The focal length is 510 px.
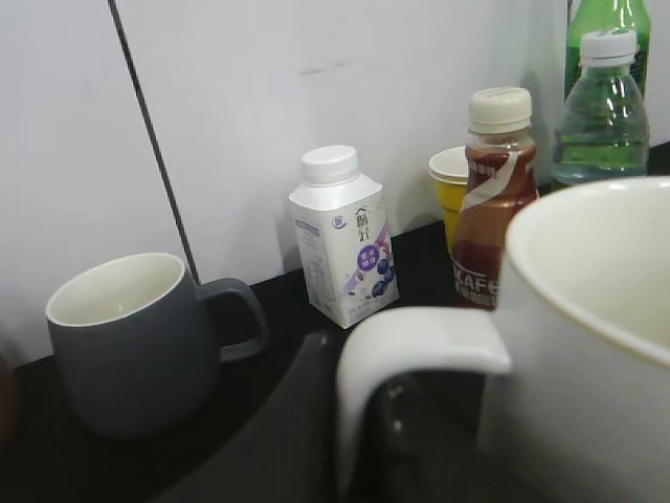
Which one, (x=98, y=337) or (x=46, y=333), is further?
(x=46, y=333)

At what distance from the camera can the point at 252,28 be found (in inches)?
14.77

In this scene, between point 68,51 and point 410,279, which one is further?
point 410,279

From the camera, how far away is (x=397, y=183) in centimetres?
47.0

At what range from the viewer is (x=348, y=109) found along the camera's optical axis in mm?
427

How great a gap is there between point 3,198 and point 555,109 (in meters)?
0.480

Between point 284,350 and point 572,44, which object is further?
point 572,44

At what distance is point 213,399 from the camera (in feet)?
1.047

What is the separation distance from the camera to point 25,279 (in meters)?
0.370

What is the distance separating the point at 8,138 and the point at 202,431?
224 mm

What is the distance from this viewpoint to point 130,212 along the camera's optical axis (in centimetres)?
38.2

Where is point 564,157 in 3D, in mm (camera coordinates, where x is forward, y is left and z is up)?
(343, -152, 51)

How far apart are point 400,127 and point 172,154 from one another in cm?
19.5

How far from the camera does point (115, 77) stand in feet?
1.147

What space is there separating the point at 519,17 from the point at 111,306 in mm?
414

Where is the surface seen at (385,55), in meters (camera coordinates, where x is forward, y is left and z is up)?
(0.426, -0.042, 0.148)

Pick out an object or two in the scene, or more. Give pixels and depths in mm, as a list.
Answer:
- grey mug (130, 341): 275 mm

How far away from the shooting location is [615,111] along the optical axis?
0.320 m
